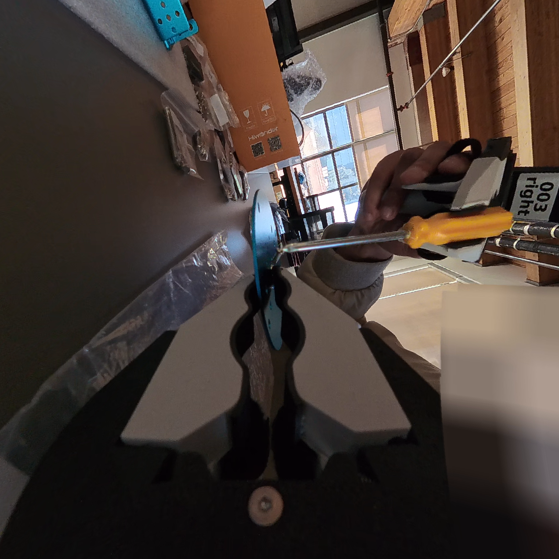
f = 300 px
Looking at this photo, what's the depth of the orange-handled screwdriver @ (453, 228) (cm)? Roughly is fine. 17 cm
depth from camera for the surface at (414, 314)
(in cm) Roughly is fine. 395 cm
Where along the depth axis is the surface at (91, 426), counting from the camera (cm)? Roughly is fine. 6 cm
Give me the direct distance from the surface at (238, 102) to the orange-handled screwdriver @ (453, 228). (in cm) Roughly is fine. 34 cm
